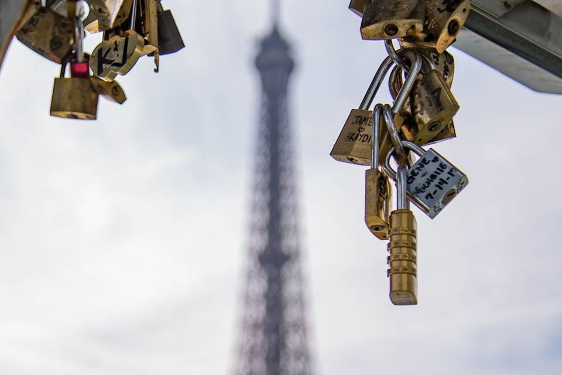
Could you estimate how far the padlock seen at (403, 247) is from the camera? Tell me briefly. The padlock seen at (403, 247) sits about 848 mm away.
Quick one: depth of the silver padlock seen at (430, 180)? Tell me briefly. Somewhere near 869 mm.
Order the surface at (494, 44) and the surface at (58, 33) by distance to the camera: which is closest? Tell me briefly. It's the surface at (58, 33).
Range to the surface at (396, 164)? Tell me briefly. About 920 mm.
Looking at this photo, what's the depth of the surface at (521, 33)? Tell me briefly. About 977 mm from the camera.
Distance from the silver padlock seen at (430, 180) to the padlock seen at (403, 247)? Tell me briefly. About 46 mm.
